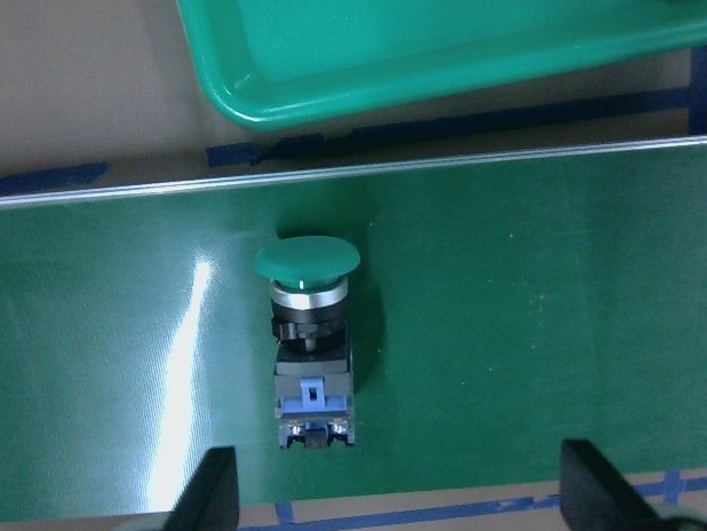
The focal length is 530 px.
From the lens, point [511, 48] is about 20 cm away.
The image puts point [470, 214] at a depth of 18 cm.
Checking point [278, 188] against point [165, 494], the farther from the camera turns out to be point [165, 494].
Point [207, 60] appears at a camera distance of 20 cm.
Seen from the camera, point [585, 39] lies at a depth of 19 cm.
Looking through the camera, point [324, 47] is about 22 cm away.
